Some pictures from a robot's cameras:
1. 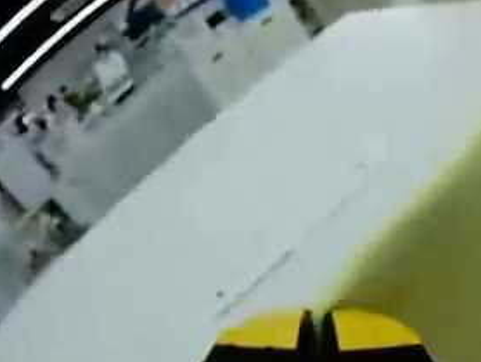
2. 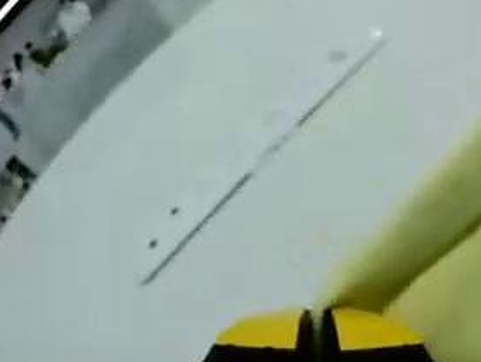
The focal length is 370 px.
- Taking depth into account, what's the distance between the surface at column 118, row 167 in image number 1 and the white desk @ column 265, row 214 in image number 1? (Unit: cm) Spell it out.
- One hundred ninety-three centimetres
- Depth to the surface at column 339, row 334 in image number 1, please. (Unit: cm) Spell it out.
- Nine centimetres
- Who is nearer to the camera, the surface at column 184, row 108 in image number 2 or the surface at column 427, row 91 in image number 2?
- The surface at column 427, row 91 in image number 2
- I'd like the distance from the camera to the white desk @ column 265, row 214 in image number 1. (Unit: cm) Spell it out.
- Fifty centimetres
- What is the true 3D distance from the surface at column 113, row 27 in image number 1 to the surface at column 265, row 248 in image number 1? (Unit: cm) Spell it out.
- Six hundred fifty-three centimetres
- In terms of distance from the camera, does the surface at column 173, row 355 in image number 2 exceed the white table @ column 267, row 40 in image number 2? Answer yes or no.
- No
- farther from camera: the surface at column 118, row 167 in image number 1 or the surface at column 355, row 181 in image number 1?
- The surface at column 118, row 167 in image number 1
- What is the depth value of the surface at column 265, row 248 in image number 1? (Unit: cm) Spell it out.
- Forty-five centimetres
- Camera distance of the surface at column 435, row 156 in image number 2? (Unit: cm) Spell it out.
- Nineteen centimetres
